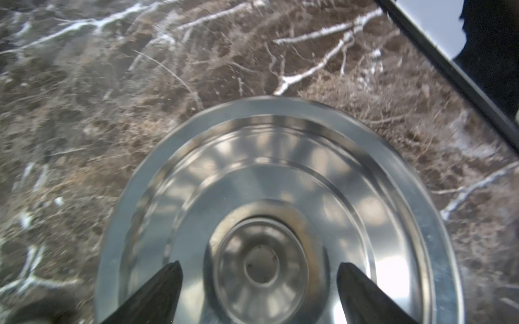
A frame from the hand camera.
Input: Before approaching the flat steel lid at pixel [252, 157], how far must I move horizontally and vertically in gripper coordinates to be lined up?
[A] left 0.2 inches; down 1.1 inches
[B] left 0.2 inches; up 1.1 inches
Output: B
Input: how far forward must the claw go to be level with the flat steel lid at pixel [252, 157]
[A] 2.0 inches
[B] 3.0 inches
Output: B
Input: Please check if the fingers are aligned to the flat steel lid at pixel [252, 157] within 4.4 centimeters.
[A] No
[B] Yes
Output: B
